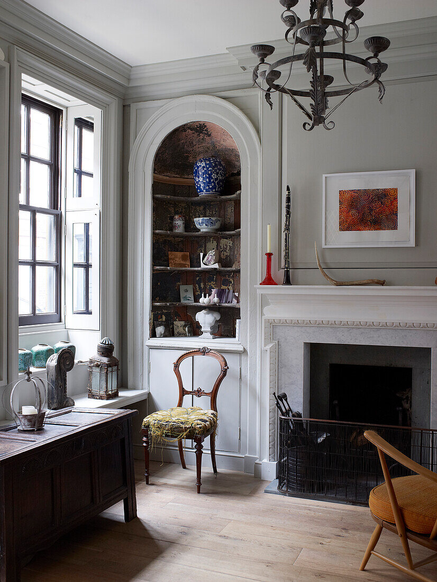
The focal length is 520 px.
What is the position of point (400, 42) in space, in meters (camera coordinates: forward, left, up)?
(3.61, -1.27, 1.73)

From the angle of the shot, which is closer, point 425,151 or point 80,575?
point 80,575

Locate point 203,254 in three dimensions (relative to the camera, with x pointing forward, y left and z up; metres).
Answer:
(4.81, 0.13, 0.34)

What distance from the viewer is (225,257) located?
4789 millimetres

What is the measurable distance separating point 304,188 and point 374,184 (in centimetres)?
51

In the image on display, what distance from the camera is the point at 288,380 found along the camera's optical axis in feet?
13.0

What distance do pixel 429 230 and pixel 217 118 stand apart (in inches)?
74.8

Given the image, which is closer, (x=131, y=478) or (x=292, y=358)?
(x=131, y=478)

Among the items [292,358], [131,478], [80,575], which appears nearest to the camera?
[80,575]

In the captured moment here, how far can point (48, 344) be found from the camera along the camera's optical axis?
4258 mm

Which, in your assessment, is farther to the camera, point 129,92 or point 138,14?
point 129,92

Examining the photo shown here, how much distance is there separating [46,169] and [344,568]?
3616 millimetres

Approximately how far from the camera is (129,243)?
4.56m

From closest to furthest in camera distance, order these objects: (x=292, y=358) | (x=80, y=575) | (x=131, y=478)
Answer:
(x=80, y=575) → (x=131, y=478) → (x=292, y=358)

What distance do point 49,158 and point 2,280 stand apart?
1.42m

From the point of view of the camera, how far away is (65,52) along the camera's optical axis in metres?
3.81

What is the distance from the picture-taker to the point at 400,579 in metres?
2.62

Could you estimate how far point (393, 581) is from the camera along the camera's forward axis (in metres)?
2.59

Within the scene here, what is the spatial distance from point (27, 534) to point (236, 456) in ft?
6.61

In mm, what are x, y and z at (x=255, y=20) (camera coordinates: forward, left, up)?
(3541, -254, 1844)

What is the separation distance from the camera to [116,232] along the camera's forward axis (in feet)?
14.8

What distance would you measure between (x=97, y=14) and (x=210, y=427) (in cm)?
297

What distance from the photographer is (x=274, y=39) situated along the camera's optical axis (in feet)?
12.6
